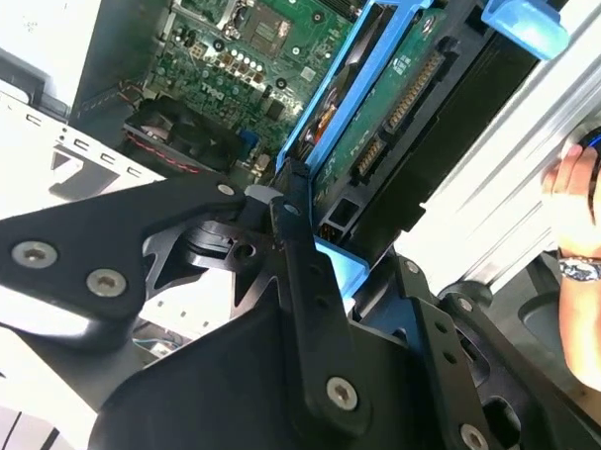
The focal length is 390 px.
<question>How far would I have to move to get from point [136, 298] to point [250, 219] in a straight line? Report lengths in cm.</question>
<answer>5.4</answer>
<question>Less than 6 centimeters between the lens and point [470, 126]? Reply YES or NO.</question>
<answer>NO</answer>
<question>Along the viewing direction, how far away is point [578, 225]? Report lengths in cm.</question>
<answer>44.4</answer>
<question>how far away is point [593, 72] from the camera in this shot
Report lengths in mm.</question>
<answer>411</answer>
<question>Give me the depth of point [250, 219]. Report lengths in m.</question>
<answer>0.118</answer>
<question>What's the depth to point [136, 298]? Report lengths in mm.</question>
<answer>68</answer>
